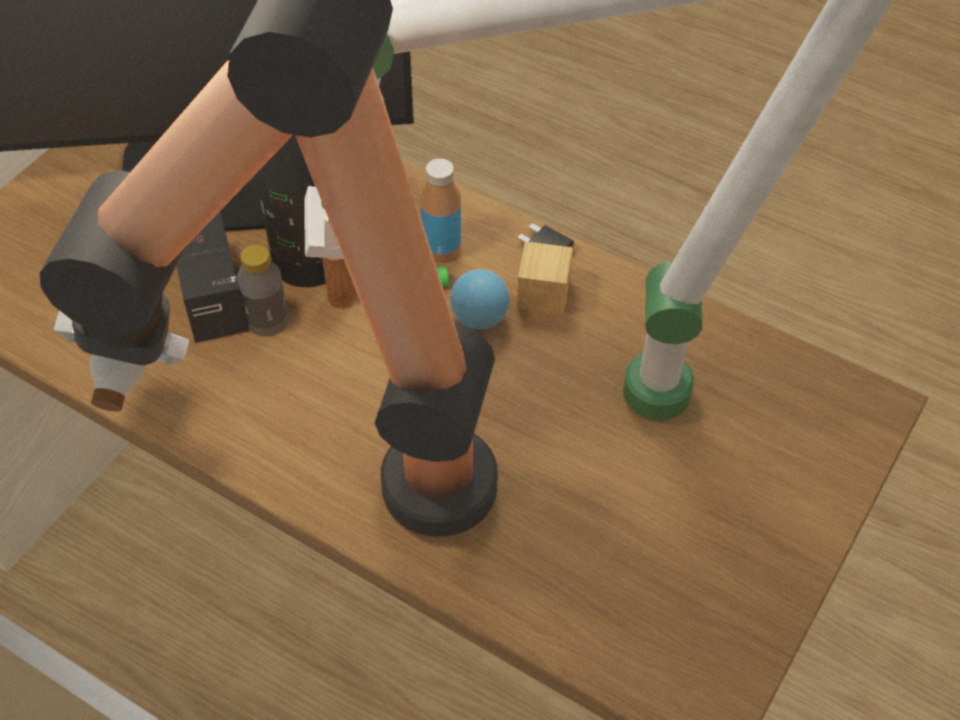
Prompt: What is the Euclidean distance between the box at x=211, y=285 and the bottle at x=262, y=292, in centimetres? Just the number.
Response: 6

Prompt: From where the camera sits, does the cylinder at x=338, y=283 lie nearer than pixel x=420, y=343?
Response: No

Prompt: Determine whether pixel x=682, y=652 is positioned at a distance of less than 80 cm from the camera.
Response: No

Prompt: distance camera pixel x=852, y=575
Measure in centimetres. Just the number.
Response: 214

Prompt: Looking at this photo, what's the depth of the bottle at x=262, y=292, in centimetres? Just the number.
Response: 142

